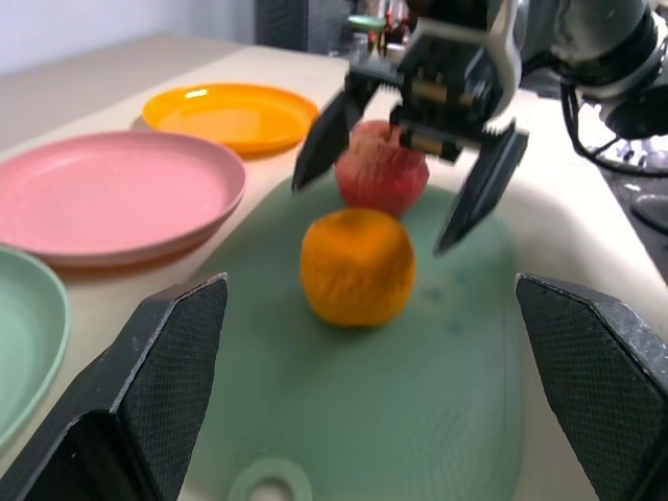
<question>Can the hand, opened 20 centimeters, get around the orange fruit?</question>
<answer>Yes</answer>
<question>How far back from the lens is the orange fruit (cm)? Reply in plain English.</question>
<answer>Somewhere near 21.1 centimeters.</answer>
